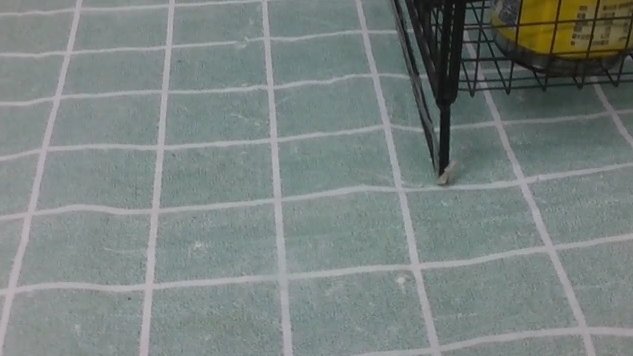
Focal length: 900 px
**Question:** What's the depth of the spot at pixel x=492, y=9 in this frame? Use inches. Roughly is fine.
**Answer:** 15 inches or so.

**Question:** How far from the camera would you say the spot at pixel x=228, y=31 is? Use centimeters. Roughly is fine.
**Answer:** It's roughly 45 centimeters from the lens.

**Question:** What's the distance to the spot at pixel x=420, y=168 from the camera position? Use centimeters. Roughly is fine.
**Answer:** Somewhere near 37 centimeters.

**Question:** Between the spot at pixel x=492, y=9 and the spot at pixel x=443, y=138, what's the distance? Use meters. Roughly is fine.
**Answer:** About 0.07 meters apart.

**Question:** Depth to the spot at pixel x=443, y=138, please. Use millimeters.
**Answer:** It's about 352 millimeters away.

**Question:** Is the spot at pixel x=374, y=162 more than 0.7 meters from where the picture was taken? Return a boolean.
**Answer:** false

